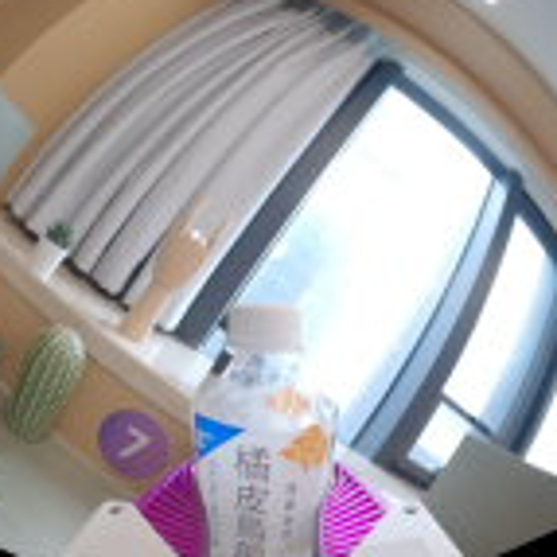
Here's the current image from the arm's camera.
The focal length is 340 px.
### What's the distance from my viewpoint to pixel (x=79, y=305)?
Estimated at 0.499 m.

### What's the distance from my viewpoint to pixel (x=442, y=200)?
Estimated at 1.335 m.

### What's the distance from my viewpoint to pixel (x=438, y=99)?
Estimated at 1.281 m.

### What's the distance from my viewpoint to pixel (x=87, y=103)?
Estimated at 0.809 m.

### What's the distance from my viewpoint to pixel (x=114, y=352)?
Estimated at 0.449 m.

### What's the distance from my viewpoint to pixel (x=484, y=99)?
Estimated at 0.943 m.

